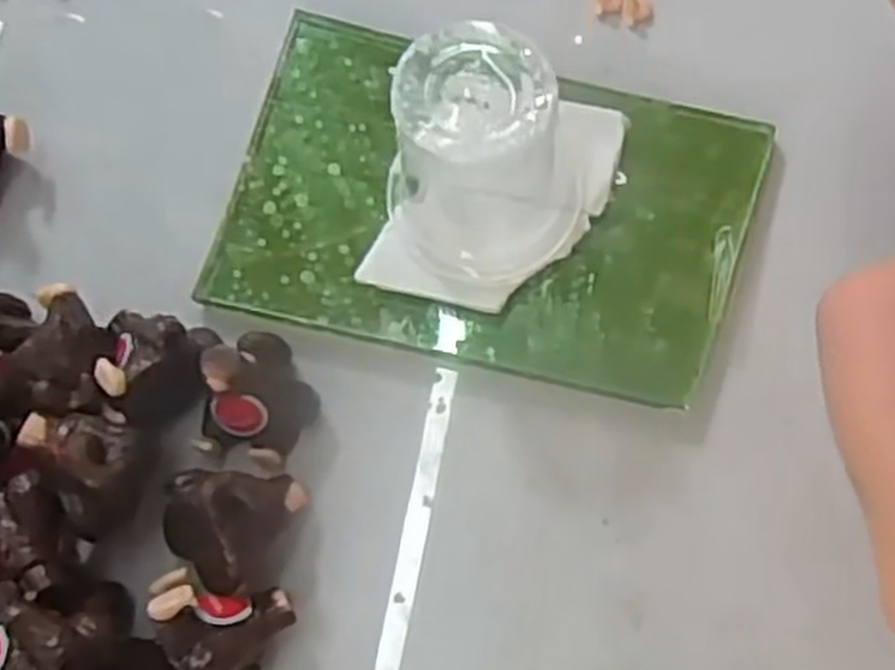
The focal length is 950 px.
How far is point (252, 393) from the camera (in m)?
0.171
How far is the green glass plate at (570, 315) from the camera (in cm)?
19.5
